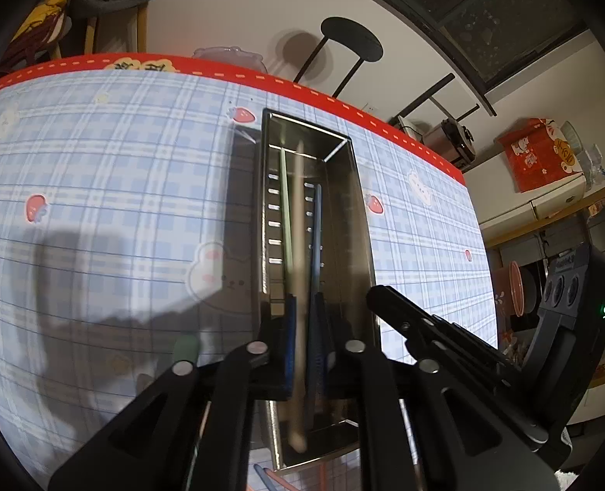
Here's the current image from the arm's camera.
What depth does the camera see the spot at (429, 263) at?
It's 30.4 cm away.
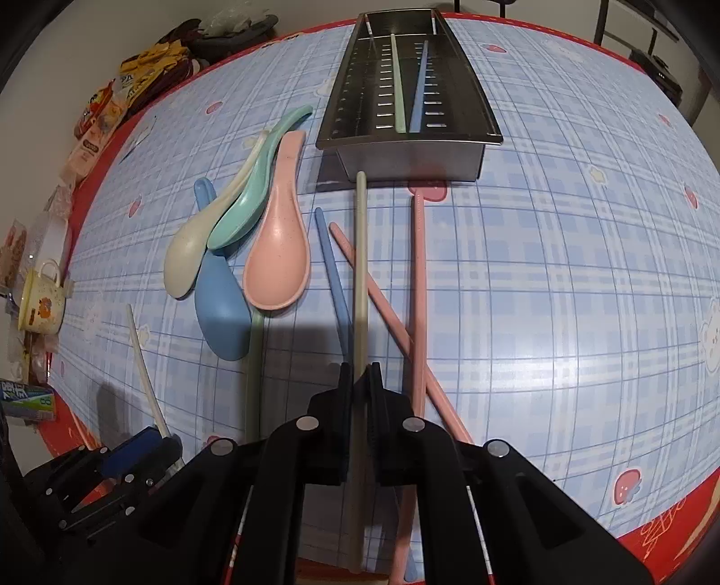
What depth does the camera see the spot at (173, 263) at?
It's 16.1 cm away.
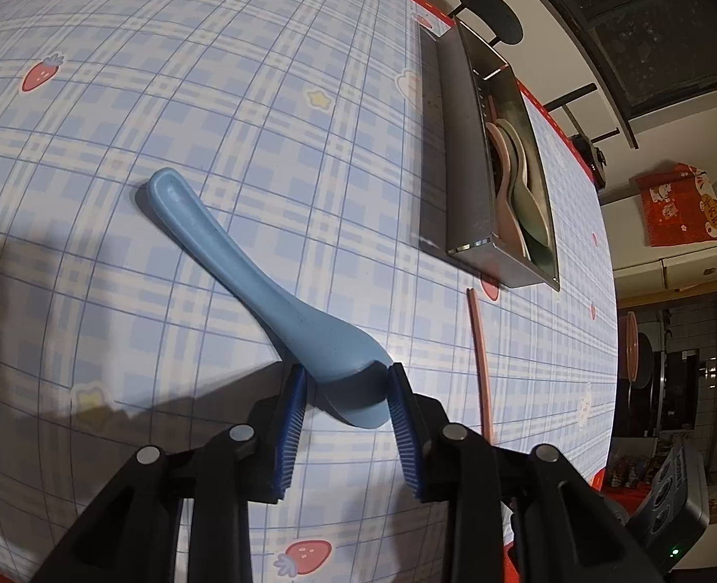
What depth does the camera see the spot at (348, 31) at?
It's 18.8 cm away.
